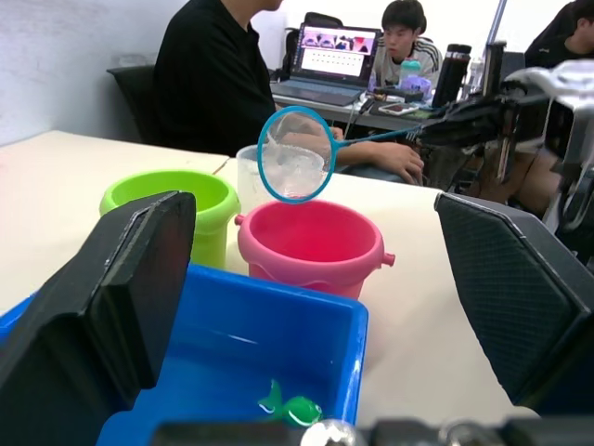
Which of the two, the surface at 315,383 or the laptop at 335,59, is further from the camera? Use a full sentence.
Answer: Of the pair the surface at 315,383 and the laptop at 335,59, the one farther out is the laptop at 335,59.
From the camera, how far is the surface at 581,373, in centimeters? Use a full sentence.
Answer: The camera is separated from the surface at 581,373 by 5.6 centimeters.
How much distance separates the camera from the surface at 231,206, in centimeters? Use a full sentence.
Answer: The camera sees the surface at 231,206 at a depth of 32.9 centimeters.
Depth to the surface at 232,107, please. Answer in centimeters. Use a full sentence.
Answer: In this image, the depth of the surface at 232,107 is roughly 85.6 centimeters.
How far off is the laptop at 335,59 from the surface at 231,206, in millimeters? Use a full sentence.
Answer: The actual distance between the surface at 231,206 and the laptop at 335,59 is close to 1192 millimeters.
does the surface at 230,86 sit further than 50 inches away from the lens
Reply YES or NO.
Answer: NO
